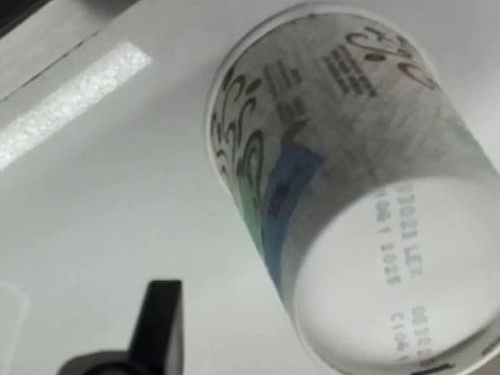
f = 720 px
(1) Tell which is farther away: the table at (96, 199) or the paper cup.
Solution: table
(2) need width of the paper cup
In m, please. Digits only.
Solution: 0.062
